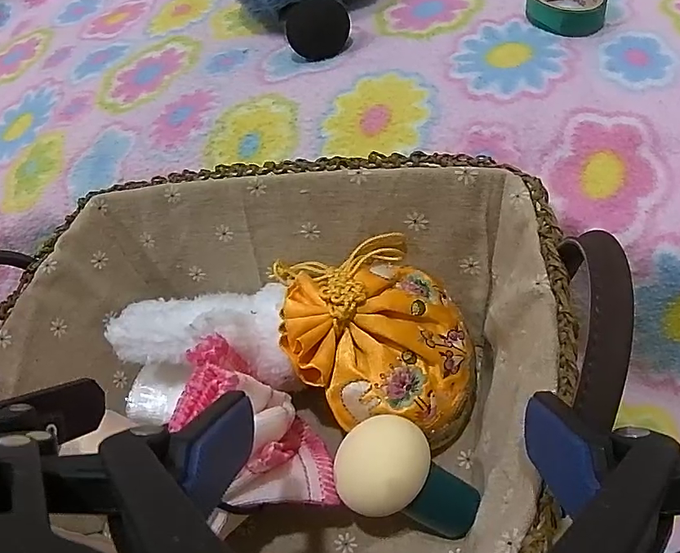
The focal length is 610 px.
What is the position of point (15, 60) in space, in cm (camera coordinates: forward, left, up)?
(43.8, 27.8, 17.7)

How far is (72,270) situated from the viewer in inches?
11.42

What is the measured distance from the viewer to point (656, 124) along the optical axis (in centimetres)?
25.2

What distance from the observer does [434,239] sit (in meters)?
0.26

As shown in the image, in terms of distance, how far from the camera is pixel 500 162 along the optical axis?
0.27 metres

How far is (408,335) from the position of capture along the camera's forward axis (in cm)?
23.8

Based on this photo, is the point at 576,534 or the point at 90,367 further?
the point at 90,367

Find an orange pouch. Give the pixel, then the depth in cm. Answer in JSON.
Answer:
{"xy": [386, 345], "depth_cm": 23.5}

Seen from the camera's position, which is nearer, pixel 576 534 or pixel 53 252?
pixel 576 534

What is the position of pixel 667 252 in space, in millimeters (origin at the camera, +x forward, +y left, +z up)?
(224, -133, 9)

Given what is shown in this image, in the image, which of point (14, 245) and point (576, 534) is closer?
point (576, 534)

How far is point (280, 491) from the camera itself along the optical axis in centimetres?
22.1

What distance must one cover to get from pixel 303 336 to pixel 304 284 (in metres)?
0.02

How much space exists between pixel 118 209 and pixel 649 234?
25.6 centimetres

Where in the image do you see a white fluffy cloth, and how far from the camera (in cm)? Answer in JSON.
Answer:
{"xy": [181, 326], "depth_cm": 25.8}

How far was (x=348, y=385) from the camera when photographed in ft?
0.76

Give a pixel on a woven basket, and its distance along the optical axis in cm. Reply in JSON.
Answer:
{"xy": [295, 205], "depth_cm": 27.6}

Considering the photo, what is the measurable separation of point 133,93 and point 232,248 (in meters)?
0.15

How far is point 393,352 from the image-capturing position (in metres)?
0.23

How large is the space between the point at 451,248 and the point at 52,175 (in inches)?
9.73

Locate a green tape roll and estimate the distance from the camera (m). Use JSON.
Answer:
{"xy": [565, 3], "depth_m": 0.307}
